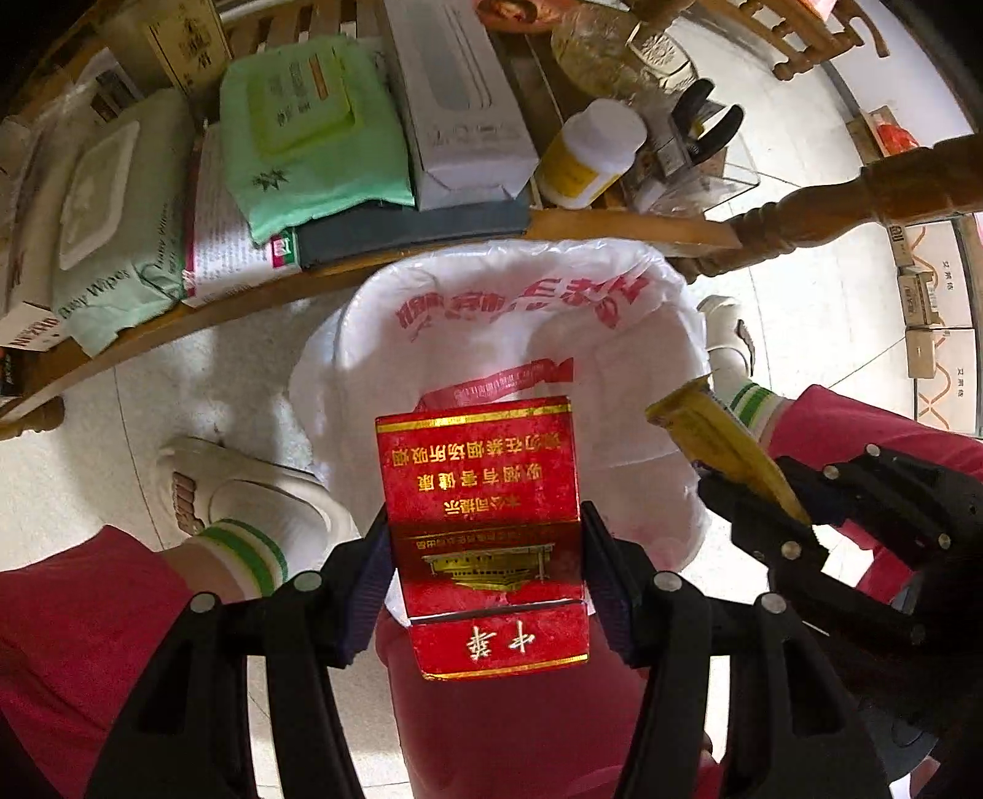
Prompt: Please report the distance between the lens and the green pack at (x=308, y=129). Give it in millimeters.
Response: approximately 143 mm

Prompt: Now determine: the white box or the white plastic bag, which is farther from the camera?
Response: the white plastic bag

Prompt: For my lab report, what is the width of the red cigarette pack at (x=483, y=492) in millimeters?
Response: approximately 53 mm

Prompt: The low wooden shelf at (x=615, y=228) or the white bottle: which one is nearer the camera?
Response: the white bottle

